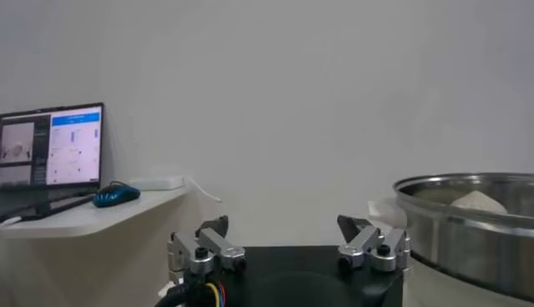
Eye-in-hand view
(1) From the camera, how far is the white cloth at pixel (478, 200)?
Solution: 39.7 cm
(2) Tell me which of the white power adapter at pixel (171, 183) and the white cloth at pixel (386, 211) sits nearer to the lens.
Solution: The white cloth
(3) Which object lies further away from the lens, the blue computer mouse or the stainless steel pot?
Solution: The blue computer mouse
